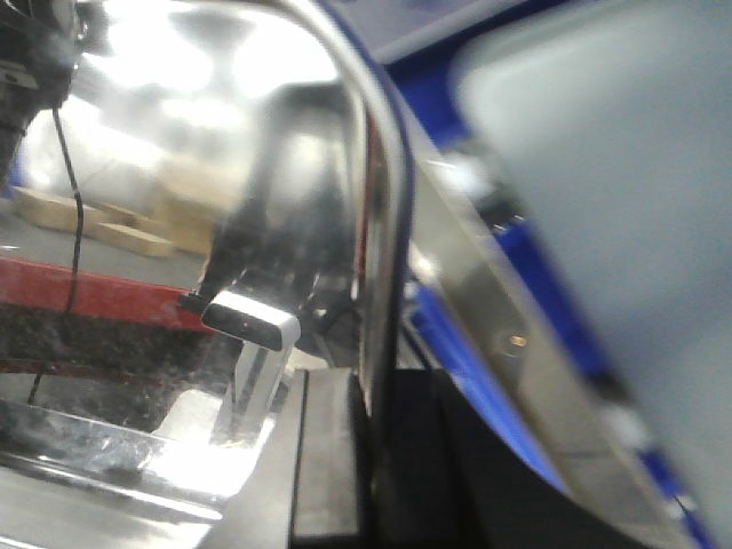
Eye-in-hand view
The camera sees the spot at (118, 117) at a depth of 259 millimetres.
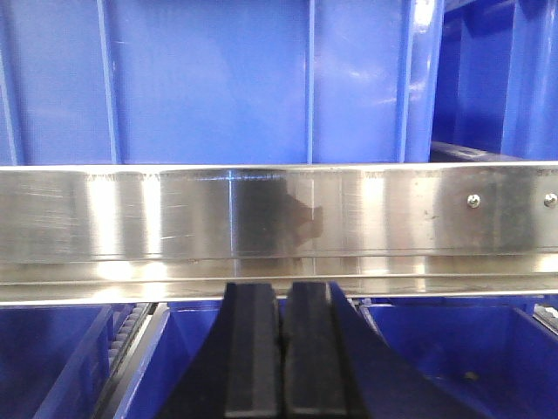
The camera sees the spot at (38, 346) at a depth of 906 millimetres.
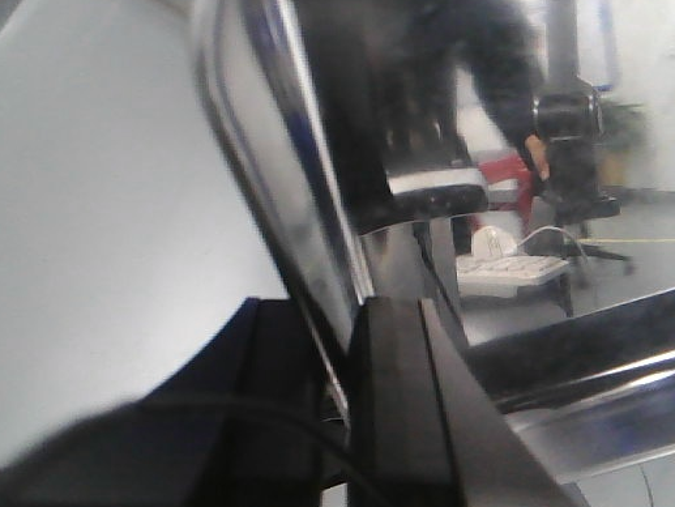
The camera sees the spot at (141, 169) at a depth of 1116 millimetres.
